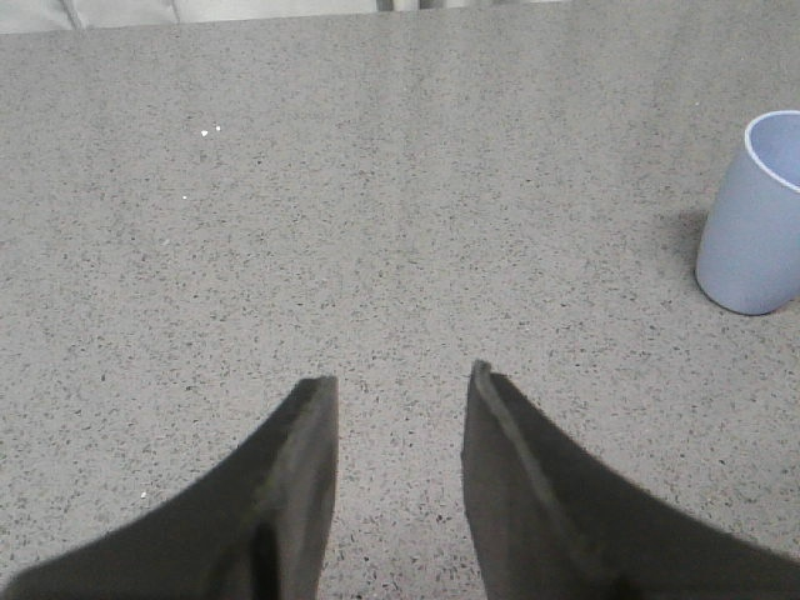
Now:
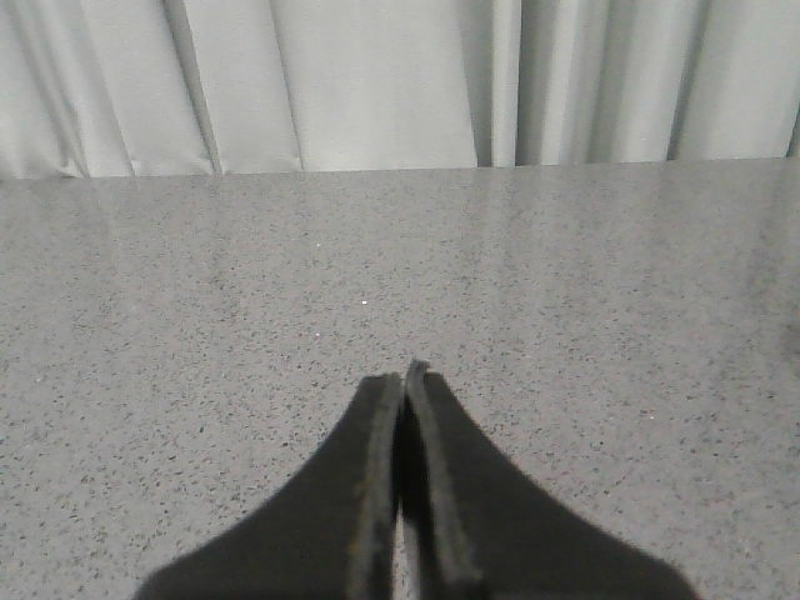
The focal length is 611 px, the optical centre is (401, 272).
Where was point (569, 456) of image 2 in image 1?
[453, 377]
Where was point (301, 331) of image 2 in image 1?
[195, 252]
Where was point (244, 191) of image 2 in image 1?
[112, 55]
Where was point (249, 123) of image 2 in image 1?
out of view
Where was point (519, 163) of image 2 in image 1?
[422, 6]
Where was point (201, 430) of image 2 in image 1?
[104, 378]
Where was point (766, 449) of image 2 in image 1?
[621, 355]
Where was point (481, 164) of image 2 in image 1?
[382, 8]
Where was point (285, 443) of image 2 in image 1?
[190, 385]
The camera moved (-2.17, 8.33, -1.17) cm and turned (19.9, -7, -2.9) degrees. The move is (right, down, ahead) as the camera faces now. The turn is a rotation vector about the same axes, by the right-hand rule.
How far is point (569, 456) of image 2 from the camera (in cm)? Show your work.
Same point in image 1: (453, 377)
Lens distortion: small
Without the rotation = (453, 377) rotated by (-19.9, 7, 2.9) degrees = (530, 630)
Disparity in y = 630 - 456 = 174 px
Pixels from centre = 630 - 272 = 358 px
Depth = (focal length * move down - pixels from centre * move ahead) / disparity = (611 * 8.33 - 358 * (-1.17)) / 174 = (5089.63 - (-418.86)) / 174 = 5508.49 / 174 = 31.7 cm
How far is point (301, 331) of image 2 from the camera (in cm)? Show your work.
Same point in image 1: (195, 252)
Lens distortion: small
Without the rotation = (195, 252) rotated by (-19.9, 7, 2.9) degrees = (264, 459)
Disparity in y = 459 - 331 = 128 px
Pixels from centre = 459 - 272 = 187 px
Depth = (focal length * move down - pixels from centre * move ahead) / disparity = (611 * 8.33 - 187 * (-1.17)) / 128 = (5089.63 - (-218.79)) / 128 = 5308.42 / 128 = 41.5 cm
